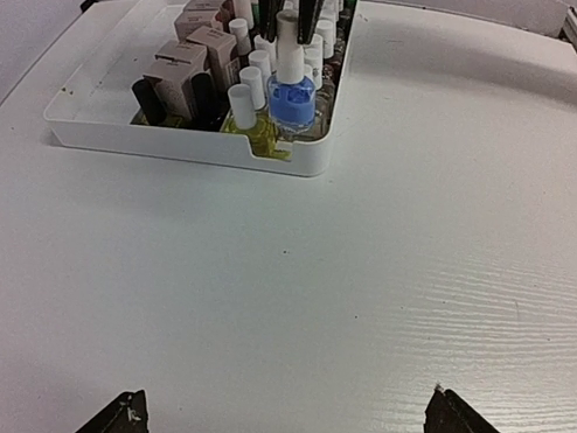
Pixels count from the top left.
- spatial distance the spot at (x=234, y=123) to the spot at (x=492, y=381) (centimeters): 24.7
- the spot at (x=492, y=381) distance from lens (centimeters): 20.9
- farther object (the spot at (x=479, y=332) | the spot at (x=234, y=123)): spot at (x=234, y=123)
- the spot at (x=228, y=316)–the spot at (x=372, y=220) distance (centimeters): 11.9
- the spot at (x=372, y=220) camera distance (centimeters): 27.6
- the spot at (x=229, y=265) observed depth (centimeters): 26.4
- distance from camera to the spot at (x=4, y=322) (centimeters): 24.5
- the spot at (x=228, y=316) camera range (centimeters): 24.4
